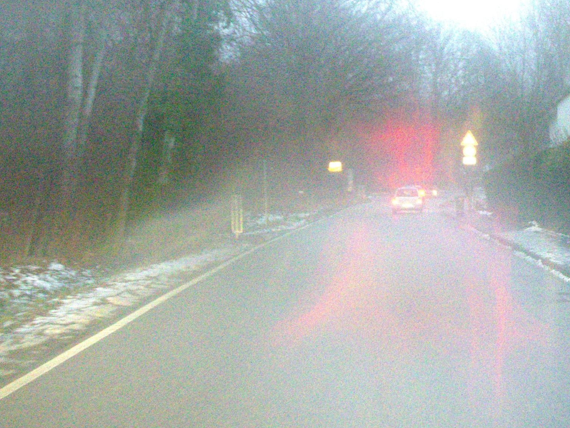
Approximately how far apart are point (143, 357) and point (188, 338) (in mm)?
1268

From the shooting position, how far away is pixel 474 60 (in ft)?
213

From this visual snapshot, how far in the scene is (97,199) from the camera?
92.6 feet

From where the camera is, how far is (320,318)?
47.1 feet

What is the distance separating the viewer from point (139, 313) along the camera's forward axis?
15.7 metres

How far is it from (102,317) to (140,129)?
18032 millimetres

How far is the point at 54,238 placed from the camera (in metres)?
26.2

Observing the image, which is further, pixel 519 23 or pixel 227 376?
pixel 519 23

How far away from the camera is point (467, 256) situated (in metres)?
65.5

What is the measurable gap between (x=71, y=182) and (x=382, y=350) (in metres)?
17.8

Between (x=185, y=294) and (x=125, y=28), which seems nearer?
(x=185, y=294)

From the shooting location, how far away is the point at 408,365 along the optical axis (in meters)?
11.1

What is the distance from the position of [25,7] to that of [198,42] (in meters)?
16.6

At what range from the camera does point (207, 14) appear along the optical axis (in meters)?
36.4

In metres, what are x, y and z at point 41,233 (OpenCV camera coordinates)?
(-4.84, 0.38, 25.70)

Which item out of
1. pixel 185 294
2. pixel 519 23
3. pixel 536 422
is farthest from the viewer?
pixel 519 23

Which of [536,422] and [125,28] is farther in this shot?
[125,28]

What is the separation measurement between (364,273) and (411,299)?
14.2ft

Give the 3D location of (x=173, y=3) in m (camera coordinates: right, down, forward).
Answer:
(-2.81, -5.25, 32.40)

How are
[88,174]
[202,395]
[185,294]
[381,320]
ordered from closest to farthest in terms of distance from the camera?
[202,395], [381,320], [185,294], [88,174]

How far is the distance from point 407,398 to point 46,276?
15.2 meters

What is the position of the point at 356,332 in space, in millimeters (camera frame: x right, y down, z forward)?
(749, 1234, 13482)

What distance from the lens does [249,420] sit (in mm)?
8417
